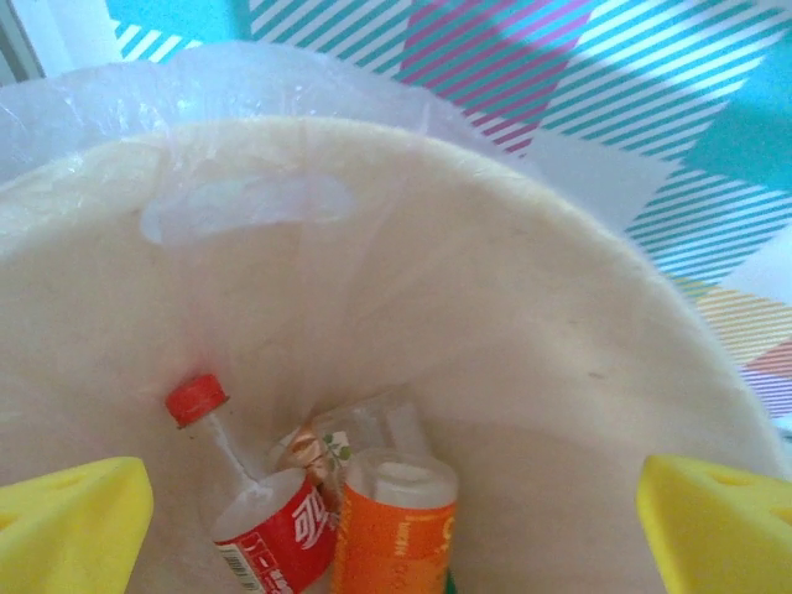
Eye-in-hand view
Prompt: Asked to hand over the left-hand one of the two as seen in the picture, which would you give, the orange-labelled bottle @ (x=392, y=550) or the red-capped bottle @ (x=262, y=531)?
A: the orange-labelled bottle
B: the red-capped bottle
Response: B

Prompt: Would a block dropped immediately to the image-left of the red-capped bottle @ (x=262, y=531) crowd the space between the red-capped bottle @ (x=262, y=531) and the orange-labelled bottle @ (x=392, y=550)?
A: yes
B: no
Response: B

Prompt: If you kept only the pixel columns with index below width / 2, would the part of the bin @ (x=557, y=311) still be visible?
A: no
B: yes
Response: A

